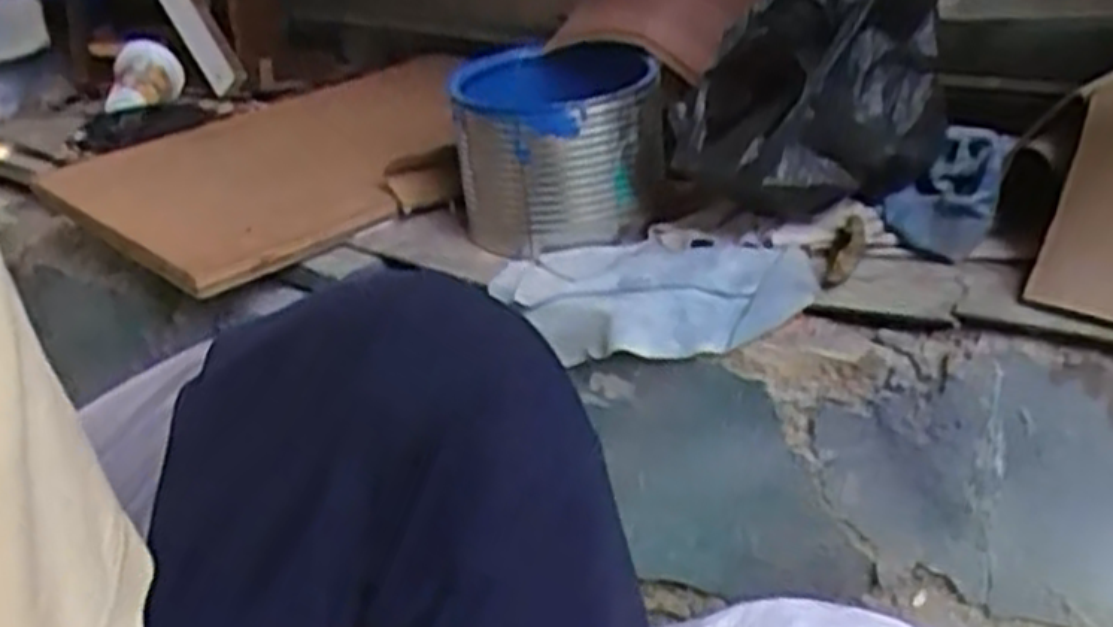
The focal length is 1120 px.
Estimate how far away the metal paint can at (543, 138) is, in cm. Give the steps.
Opposite edges: (457, 153), (664, 154)
Physical size ≈ 15.4 cm
Apparent size = √((664 - 457)² + (154 - 153)²) = 207 px
Depth = focal length × physical size / apparent size = 1120 × 15.4 / 207 = 83.3 cm
